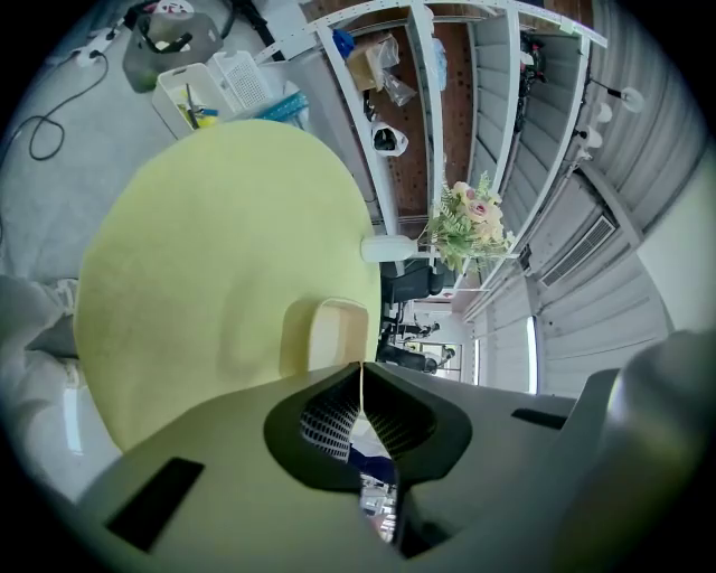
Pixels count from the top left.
The container seen at (333,330) to the spot at (489,214), how far? Round it. Looks like 13 in.
what is distance of the container seen at (333,330) to the camera
Round it. Its depth is about 11 in.
Is it the spot at (427,359) or the spot at (200,308) that's farther from the camera? The spot at (427,359) sits farther back.
How far do you reckon the spot at (427,359) is from the spot at (200,308)? Round it. About 99 in.
Is the spot at (474,212) nearer the camera than the spot at (280,294), or is it the reverse? The nearer one is the spot at (280,294).
What's the distance to the spot at (489,214) from the camera position? Round it. 9 in, roughly.
Under 6.6 in from the camera, the spot at (223,331)? Return a boolean. True
Estimate the distance that separates the spot at (474,212) and the spot at (280,294). Round it. Approximately 12 in.
